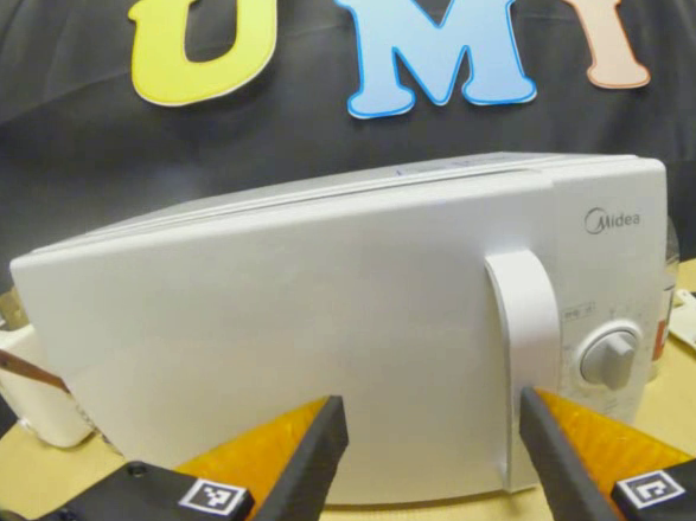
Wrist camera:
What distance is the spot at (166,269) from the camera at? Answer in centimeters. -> 18.1 centimeters
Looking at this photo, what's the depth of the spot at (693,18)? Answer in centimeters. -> 45.7 centimeters
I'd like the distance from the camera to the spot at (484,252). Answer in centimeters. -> 16.0 centimeters
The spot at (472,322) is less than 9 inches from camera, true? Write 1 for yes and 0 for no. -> 1
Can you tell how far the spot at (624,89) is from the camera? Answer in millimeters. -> 543 millimeters
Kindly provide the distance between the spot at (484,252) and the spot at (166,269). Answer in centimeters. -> 15.7 centimeters
